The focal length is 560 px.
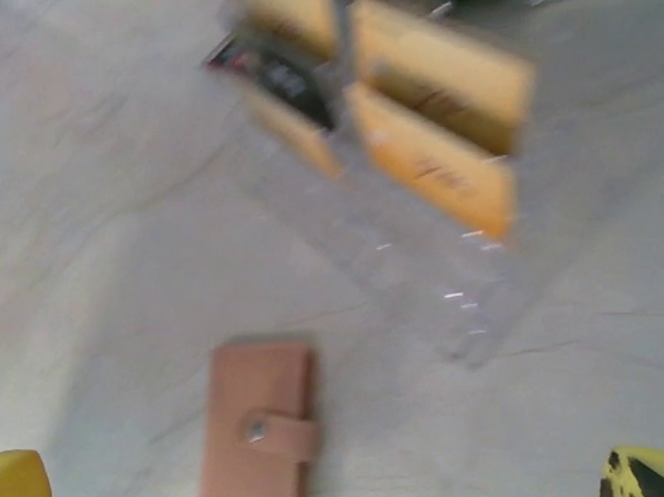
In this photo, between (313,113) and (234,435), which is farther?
(234,435)

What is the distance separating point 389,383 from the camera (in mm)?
299

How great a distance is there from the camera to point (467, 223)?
0.810ft

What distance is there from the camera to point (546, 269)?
272mm

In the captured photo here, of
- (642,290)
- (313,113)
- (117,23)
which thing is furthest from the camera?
(117,23)

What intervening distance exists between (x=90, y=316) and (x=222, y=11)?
27.7cm

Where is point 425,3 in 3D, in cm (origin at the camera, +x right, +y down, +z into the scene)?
(5.2, -13.8, 31.8)

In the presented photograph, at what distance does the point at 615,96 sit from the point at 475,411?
0.169 meters

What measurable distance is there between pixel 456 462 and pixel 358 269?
11.9 centimetres

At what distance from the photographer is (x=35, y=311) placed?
0.503m

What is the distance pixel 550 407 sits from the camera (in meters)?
0.255

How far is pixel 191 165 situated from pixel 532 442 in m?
0.313

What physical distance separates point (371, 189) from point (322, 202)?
0.035m

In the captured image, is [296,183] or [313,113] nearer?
[313,113]

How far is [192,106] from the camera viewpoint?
453 millimetres

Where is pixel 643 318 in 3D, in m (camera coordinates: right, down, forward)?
(0.136, 0.031, 0.245)

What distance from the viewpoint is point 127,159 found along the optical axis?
0.483 meters

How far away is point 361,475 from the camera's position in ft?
0.964

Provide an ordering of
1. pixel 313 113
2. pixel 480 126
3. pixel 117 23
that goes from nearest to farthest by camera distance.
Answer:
pixel 480 126 → pixel 313 113 → pixel 117 23

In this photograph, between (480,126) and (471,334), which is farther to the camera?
(471,334)

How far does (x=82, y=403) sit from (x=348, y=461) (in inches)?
9.81

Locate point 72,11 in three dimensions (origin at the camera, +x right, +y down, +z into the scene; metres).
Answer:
(-0.289, -0.263, 0.612)

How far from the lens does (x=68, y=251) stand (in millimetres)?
499
